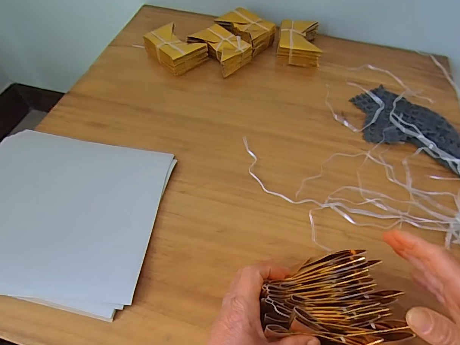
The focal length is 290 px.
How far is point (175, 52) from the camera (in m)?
0.54
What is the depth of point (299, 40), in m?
0.56
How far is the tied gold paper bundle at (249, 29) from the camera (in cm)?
59.9
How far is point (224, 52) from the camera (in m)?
0.54
